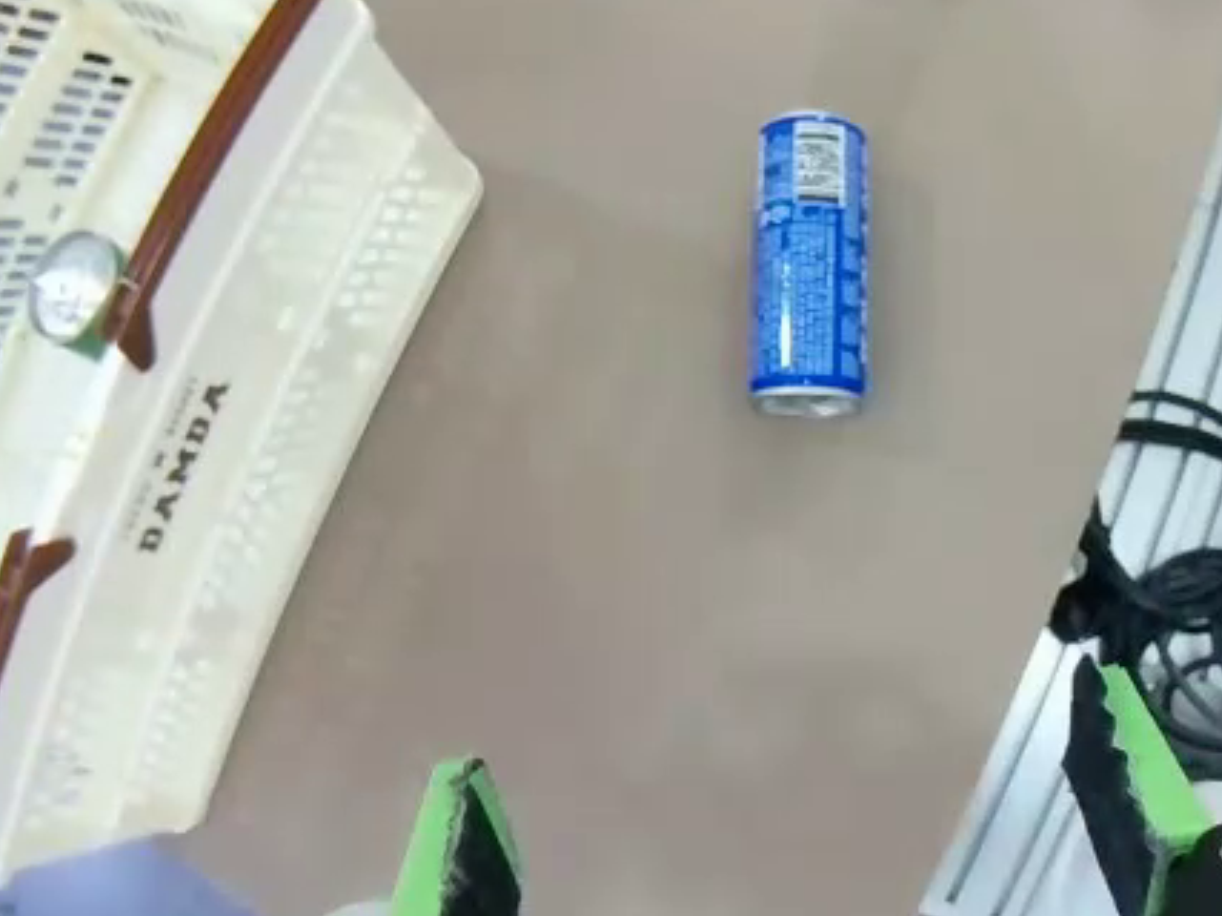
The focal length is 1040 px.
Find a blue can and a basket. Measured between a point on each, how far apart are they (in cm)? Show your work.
Blue can: pixel (811, 276), depth ≈ 41.7 cm
Basket: pixel (55, 533), depth ≈ 27.9 cm
Difference in the image plane ≈ 26.4 cm
Depth difference = 41.7 − 27.9 = 13.8 cm
Distance = √(difference in the image plane² + depth difference²) = √(26.4² + 13.8²) = 29.8 cm
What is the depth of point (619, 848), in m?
0.456
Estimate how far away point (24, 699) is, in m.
0.285
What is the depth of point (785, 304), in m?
0.418
